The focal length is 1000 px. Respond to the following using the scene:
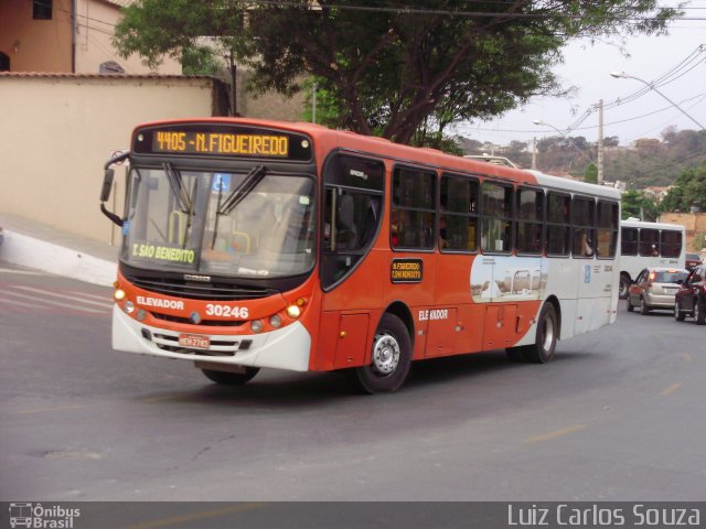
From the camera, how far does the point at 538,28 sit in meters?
24.3

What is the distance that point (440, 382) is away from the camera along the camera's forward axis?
14.0 metres

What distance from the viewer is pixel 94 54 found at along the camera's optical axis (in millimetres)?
36375

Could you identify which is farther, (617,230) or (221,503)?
(617,230)

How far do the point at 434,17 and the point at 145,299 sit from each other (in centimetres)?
1392

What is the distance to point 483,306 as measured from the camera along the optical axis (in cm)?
1451

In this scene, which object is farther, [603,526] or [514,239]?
[514,239]

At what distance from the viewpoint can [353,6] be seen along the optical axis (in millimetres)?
23250

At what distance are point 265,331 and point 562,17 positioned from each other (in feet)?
50.6

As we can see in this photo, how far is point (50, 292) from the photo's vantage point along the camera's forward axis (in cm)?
2064

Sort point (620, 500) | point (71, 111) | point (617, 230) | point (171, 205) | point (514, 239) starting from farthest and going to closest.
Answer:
1. point (71, 111)
2. point (617, 230)
3. point (514, 239)
4. point (171, 205)
5. point (620, 500)

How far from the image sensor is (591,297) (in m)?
18.8

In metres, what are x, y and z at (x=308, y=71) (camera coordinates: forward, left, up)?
(25.70, 1.14, 4.96)

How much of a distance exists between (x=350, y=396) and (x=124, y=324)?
2806 mm

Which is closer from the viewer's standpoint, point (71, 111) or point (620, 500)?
point (620, 500)

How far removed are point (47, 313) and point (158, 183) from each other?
7.52 meters

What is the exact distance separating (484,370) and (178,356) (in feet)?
21.2

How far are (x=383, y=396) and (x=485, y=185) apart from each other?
3.95 meters

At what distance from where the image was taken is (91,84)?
90.4 ft

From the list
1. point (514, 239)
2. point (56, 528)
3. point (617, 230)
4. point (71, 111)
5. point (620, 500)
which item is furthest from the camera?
point (71, 111)

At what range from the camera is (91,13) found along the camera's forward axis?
36062 millimetres

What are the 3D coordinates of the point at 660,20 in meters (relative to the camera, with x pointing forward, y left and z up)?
(23.61, -7.23, 5.75)

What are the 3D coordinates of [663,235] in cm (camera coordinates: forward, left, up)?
(4450, -1377, 130)
